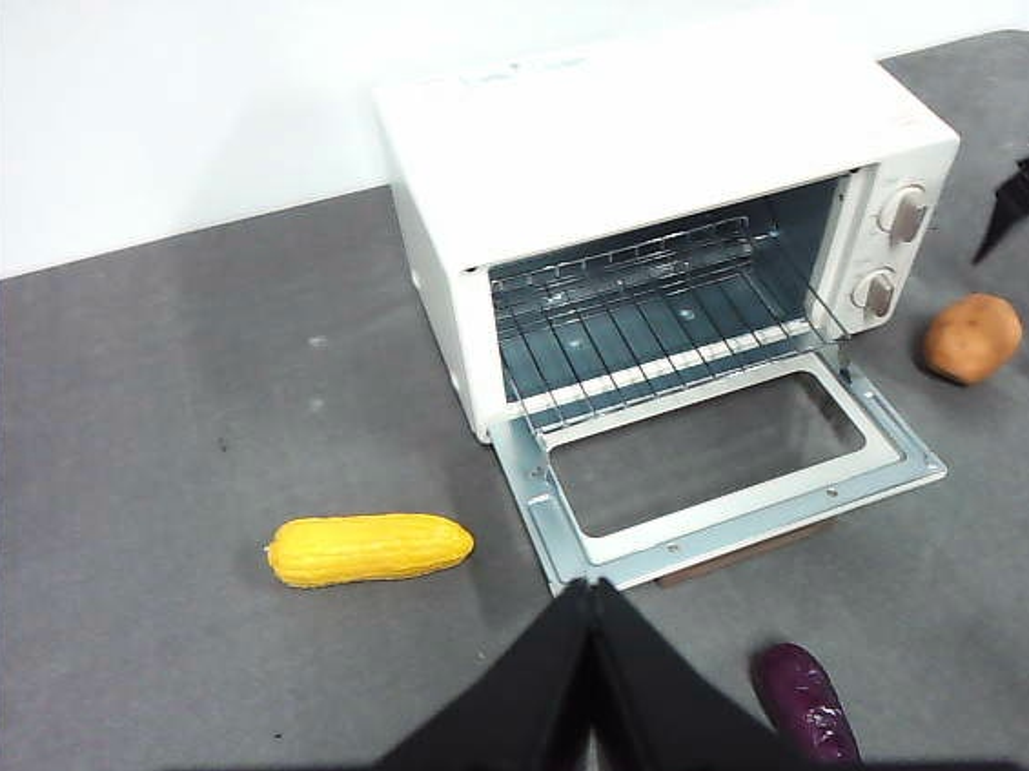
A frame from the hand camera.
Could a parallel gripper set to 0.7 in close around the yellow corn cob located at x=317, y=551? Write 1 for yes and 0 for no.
0
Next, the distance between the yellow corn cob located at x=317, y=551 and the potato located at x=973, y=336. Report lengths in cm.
about 51.7 cm
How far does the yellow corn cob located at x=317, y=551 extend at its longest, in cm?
about 13.5 cm
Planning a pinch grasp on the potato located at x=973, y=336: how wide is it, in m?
about 0.077 m
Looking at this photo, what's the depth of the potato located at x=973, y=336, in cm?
about 65.2 cm
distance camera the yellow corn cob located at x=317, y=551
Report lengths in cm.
about 55.5 cm
